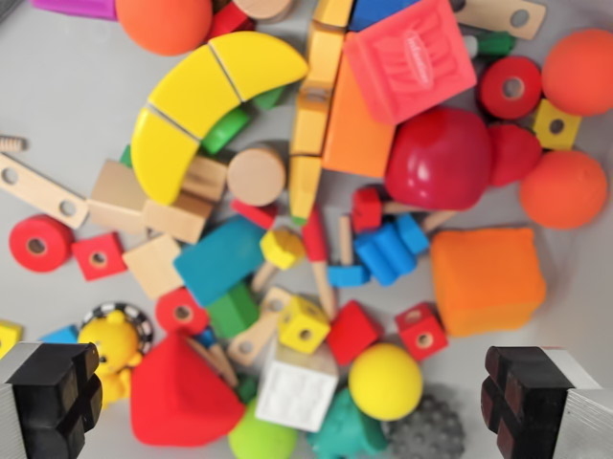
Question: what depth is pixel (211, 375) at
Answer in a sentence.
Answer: It's roughly 40 cm from the lens.

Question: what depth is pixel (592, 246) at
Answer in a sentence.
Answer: It's roughly 39 cm from the lens.

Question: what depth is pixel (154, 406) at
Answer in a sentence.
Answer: It's roughly 38 cm from the lens.

